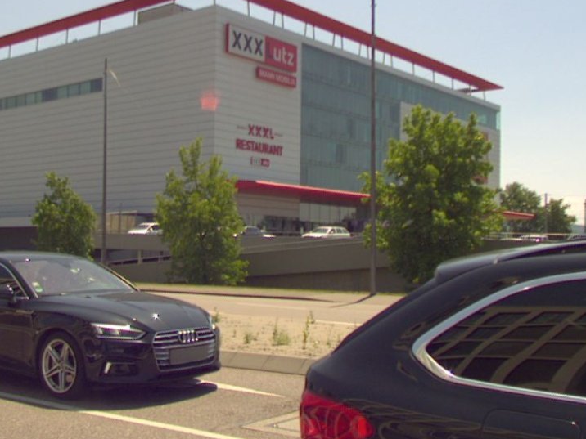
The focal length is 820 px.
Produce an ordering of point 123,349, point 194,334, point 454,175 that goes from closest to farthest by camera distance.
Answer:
point 123,349 → point 194,334 → point 454,175

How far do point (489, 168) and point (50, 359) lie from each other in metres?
28.6

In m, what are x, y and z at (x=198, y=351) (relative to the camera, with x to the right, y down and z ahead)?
(-0.90, 1.22, 7.72)

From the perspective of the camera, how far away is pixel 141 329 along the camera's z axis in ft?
23.9

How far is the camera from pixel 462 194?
112 ft

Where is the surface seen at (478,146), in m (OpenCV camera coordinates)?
(7.27, -2.82, 34.28)

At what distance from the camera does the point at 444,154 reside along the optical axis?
1402 inches

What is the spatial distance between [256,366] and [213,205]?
32.5 meters

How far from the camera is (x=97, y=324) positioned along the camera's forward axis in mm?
7239

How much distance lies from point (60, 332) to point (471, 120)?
29450mm

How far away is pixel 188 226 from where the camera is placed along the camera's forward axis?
41.7 m

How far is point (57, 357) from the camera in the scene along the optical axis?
743cm

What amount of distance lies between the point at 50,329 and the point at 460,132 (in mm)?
29538

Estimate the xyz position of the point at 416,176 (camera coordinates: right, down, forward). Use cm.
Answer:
(485, -171, 3424)

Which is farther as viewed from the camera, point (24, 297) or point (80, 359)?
point (24, 297)

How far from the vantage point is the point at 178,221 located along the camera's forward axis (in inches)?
1717

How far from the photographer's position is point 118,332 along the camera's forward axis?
7369 millimetres

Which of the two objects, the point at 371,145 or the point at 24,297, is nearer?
the point at 24,297

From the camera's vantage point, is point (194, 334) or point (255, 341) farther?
point (255, 341)

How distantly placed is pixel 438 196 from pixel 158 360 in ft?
89.9

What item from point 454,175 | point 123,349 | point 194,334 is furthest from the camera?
point 454,175

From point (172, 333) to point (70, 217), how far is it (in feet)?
142

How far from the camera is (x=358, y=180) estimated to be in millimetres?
37057
